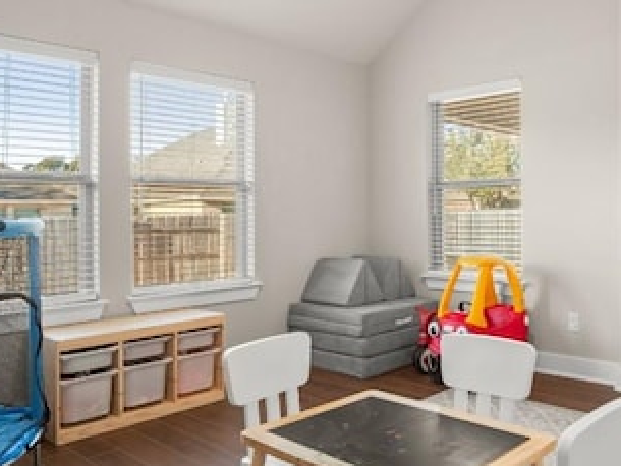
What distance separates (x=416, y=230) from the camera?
5.21 meters

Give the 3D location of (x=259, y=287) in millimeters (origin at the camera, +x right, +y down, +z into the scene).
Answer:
(-362, 437, 4928)

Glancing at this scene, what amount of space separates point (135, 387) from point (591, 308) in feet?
9.87

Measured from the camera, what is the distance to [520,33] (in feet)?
14.2

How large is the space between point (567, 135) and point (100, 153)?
319 centimetres

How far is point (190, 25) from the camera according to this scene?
4.54m

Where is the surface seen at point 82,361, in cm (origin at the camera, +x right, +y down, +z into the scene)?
(-121, 70, 360)

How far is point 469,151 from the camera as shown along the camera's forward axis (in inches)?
190

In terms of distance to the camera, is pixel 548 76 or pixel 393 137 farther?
pixel 393 137

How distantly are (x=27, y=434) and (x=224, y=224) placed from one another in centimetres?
233

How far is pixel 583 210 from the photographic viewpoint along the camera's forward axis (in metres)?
3.95

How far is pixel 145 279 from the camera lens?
442 cm

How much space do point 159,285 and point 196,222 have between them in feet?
1.76

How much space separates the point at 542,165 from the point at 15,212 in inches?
137

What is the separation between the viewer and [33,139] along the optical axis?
397 cm

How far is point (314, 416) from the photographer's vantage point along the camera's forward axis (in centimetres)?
198

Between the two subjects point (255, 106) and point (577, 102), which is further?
point (255, 106)

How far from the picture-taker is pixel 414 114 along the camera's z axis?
5.19 meters

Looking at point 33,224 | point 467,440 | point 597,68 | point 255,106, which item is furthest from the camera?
point 255,106

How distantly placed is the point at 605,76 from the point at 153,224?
334 centimetres

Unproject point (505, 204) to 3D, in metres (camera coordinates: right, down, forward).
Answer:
(1.60, -0.23, 4.60)

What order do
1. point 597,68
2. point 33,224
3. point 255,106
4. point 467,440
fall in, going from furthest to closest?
1. point 255,106
2. point 597,68
3. point 33,224
4. point 467,440

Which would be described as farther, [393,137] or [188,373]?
[393,137]
